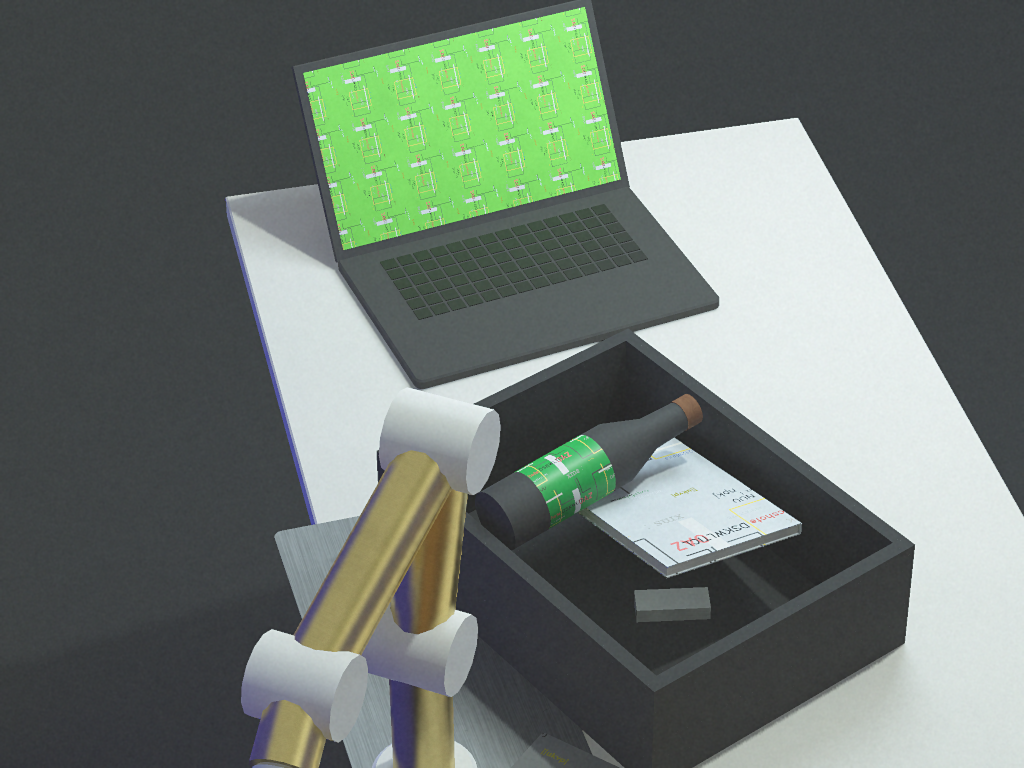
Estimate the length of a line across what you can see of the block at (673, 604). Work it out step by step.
Actual span: about 6.8 cm
Endpoints: (635, 606), (709, 603)
Span in pixels = sqrt((709 - 635)^2 + (606 - 603)^2) = 74 px
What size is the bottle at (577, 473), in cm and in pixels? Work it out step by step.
Actual span: about 23.7 cm
Endpoints: (484, 527), (698, 404)
Span in pixels = sqrt((698 - 484)^2 + (527 - 404)^2) = 247 px
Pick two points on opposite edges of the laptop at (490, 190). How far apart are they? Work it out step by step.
Actual span: about 34.4 cm
Endpoints: (329, 235), (622, 155)
Span in pixels = sqrt((622 - 329)^2 + (235 - 155)^2) = 304 px
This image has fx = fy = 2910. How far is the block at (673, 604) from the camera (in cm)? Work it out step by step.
Depth = focal length * actual span / span in pixels = 2910 * 6.8 / 74 = 267.4 cm
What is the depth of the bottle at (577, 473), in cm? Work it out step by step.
Depth = focal length * actual span / span in pixels = 2910 * 23.7 / 247 = 279.2 cm
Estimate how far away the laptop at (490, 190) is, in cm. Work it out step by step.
Depth = focal length * actual span / span in pixels = 2910 * 34.4 / 304 = 329.3 cm
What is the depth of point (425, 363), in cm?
295.7
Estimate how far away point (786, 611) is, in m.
2.506
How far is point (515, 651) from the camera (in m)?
2.610
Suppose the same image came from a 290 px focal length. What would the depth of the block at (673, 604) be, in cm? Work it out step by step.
Depth = focal length * actual span / span in pixels = 290 * 6.8 / 74 = 26.6 cm
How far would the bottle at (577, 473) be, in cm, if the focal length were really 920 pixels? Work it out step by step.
Depth = focal length * actual span / span in pixels = 920 * 23.7 / 247 = 88.3 cm
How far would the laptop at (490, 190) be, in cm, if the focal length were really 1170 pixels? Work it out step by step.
Depth = focal length * actual span / span in pixels = 1170 * 34.4 / 304 = 132.4 cm
